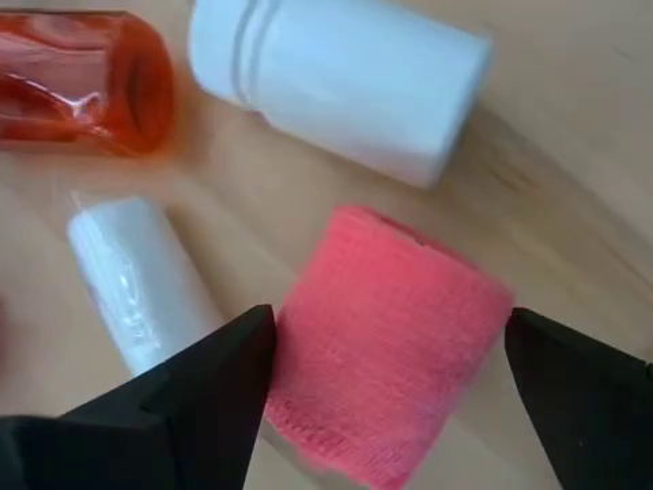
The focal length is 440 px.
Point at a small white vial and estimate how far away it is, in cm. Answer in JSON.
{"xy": [136, 278], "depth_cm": 14.9}
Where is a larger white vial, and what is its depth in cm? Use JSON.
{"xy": [336, 75], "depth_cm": 12.1}
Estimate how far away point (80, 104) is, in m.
0.143
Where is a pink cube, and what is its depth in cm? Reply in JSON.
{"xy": [388, 346], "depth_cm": 9.5}
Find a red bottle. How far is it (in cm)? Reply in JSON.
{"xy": [42, 75], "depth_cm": 14.2}
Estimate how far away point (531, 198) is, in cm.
16.6
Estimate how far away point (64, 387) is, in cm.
17.4
